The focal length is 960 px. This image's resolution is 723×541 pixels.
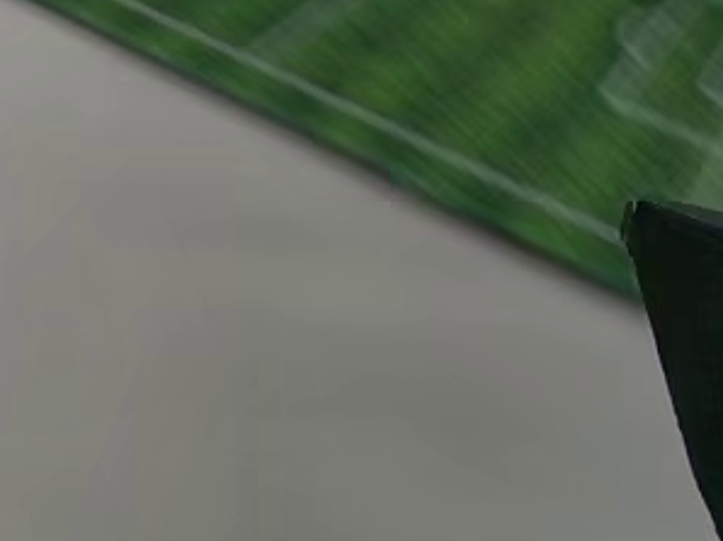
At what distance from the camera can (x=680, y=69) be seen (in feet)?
0.833

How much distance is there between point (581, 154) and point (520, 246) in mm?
36

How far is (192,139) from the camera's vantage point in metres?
0.211

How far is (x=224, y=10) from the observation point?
0.244 m

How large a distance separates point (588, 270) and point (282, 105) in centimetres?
7.6

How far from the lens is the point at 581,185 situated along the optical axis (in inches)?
8.42

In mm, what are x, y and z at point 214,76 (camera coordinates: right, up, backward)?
(-35, 46, -223)

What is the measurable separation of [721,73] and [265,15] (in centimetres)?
11.8

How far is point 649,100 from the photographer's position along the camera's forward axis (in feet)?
0.793

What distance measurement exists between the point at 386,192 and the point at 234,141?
0.119 ft

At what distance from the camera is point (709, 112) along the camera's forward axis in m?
0.242

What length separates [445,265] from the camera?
0.635 ft

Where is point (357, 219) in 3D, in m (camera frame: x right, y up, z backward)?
(-0.001, 0.011, -0.199)

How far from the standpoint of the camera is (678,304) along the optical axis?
9.8cm

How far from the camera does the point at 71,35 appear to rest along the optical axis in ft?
0.758

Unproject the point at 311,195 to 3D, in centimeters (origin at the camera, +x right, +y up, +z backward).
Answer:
(-1.1, 1.6, -20.3)
